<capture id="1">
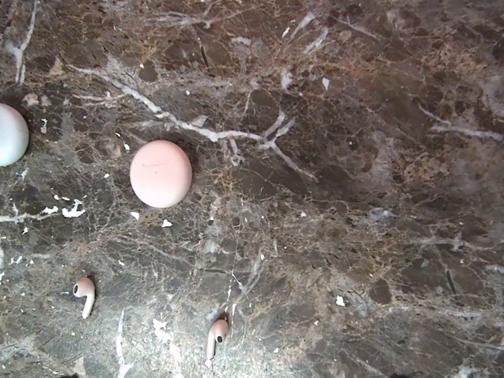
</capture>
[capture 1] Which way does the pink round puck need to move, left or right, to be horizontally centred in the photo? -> right
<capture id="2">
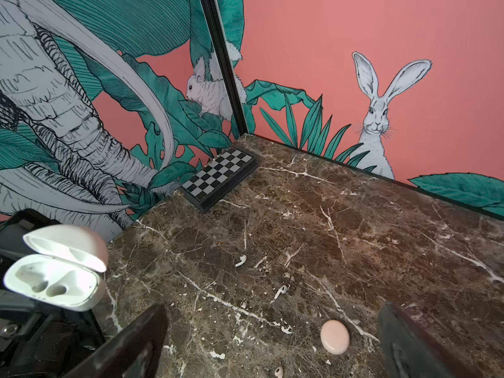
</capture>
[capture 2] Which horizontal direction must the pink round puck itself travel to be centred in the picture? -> left
